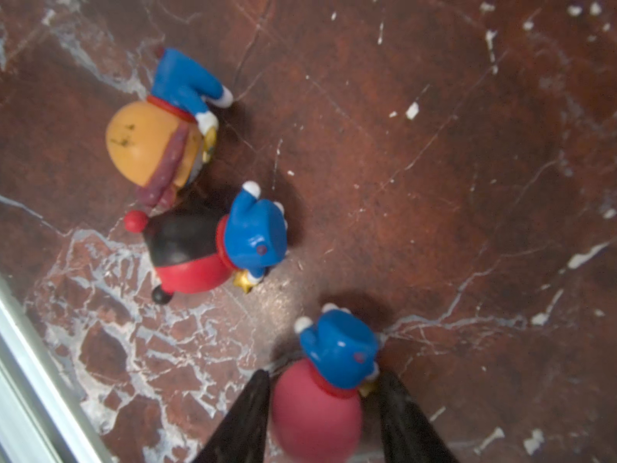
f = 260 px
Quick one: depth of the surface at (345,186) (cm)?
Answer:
That's 9.7 cm.
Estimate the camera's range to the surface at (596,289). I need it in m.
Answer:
About 0.083 m.
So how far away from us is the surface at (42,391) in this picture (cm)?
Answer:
12.2 cm or so.
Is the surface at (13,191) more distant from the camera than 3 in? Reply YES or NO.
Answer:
YES.
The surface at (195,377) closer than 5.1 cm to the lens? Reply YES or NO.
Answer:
NO.
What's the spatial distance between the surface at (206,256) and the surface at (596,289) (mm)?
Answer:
Approximately 129 mm.
